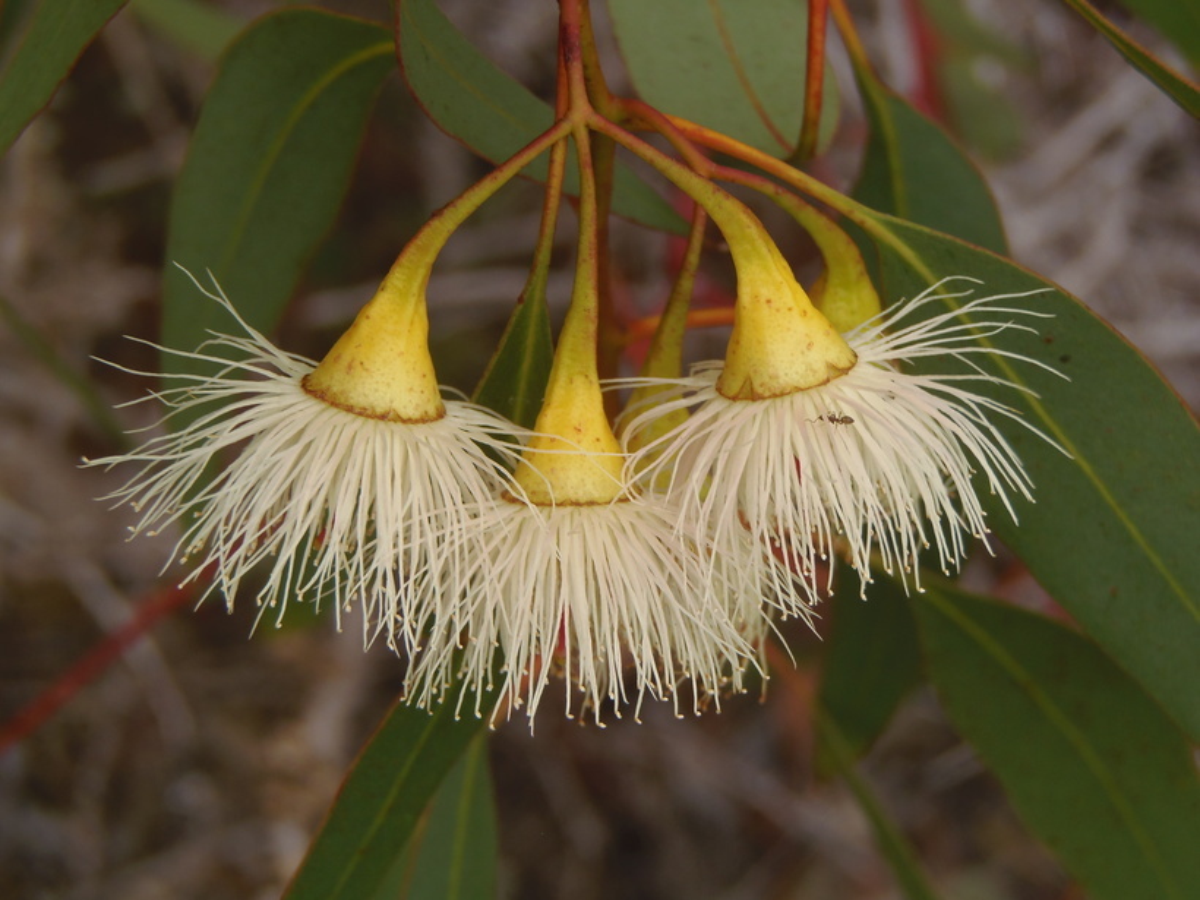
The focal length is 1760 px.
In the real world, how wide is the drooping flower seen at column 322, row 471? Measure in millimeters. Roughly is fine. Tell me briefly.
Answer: About 32 millimetres, judging by the image.
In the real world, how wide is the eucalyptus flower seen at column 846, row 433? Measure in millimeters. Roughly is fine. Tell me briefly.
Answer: About 30 millimetres, judging by the image.
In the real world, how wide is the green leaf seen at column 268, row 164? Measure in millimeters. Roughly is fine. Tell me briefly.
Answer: About 16 millimetres, judging by the image.
